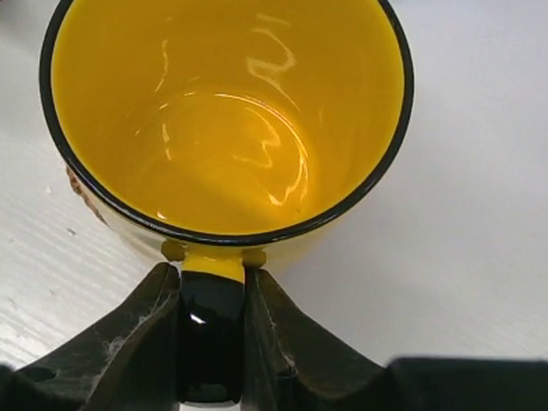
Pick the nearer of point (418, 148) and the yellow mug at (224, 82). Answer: The yellow mug at (224, 82)
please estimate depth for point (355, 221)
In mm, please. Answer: Approx. 247 mm
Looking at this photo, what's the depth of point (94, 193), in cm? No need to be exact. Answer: Approx. 11 cm
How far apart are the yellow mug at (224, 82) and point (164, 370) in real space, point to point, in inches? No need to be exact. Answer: Approx. 4 in
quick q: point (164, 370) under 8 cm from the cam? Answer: No
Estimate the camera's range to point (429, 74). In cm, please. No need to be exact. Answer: Approx. 26 cm
